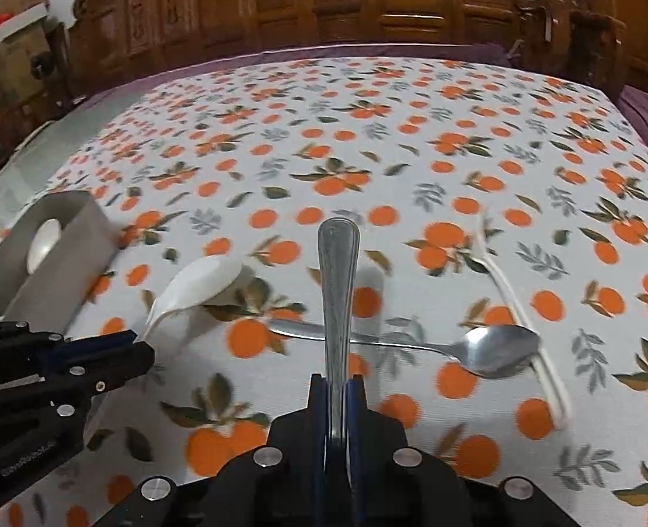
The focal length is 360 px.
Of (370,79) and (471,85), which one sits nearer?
(471,85)

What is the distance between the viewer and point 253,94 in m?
0.47

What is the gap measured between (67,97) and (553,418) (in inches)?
90.25

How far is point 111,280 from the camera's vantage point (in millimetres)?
250

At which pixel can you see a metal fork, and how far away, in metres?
(338, 277), 0.153 metres

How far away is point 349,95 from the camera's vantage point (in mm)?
411

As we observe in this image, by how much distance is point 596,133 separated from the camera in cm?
31.1

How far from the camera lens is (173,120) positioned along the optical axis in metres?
0.47

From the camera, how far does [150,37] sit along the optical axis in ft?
4.05

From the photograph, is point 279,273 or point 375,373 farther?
point 279,273

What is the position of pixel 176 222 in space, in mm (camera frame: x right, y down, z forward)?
(-123, -36, 282)

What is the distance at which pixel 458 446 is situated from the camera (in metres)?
0.14

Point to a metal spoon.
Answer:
(498, 349)

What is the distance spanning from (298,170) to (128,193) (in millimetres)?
189

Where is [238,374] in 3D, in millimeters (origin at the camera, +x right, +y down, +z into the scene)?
(-46, 58, 181)

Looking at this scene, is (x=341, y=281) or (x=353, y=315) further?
(x=353, y=315)

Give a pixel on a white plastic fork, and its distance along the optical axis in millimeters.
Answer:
(519, 307), 181 millimeters

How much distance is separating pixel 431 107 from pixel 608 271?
0.26 meters

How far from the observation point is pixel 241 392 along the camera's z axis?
0.568 feet

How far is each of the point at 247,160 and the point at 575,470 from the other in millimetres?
346
